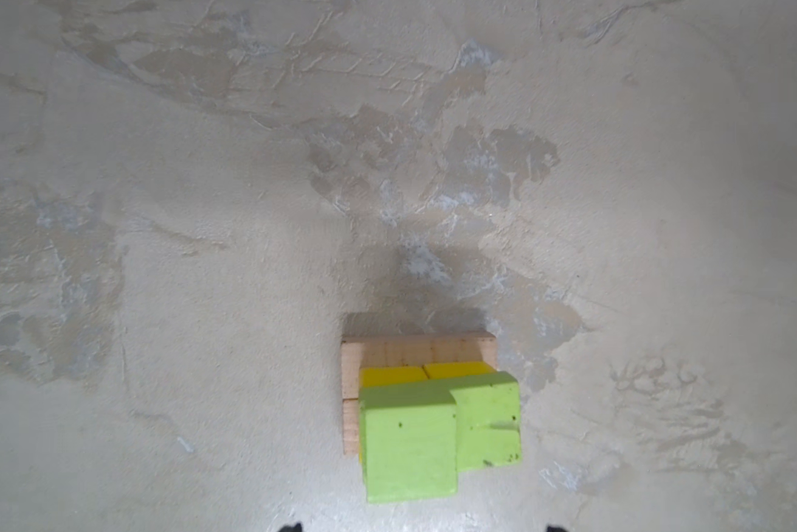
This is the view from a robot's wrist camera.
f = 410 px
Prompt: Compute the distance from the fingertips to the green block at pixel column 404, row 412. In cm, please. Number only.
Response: 3.9

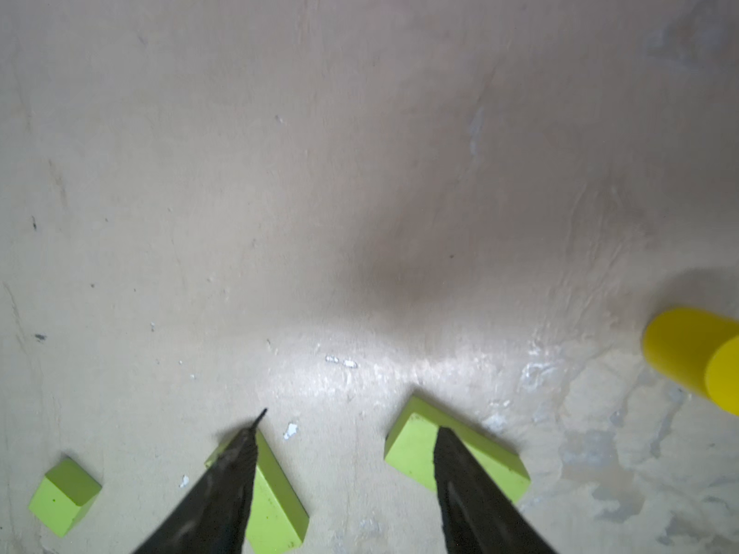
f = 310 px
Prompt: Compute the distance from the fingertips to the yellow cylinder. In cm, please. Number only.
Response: 13.0

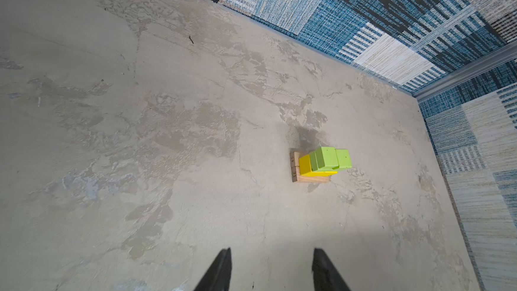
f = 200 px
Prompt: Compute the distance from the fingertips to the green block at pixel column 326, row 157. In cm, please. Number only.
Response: 23.2

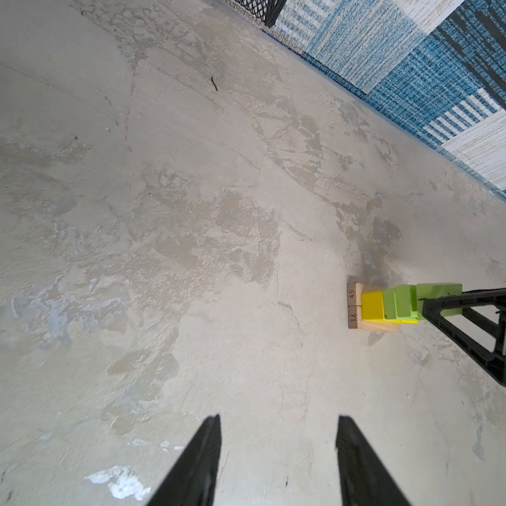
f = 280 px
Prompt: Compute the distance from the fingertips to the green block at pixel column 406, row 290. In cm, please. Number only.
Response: 23.0

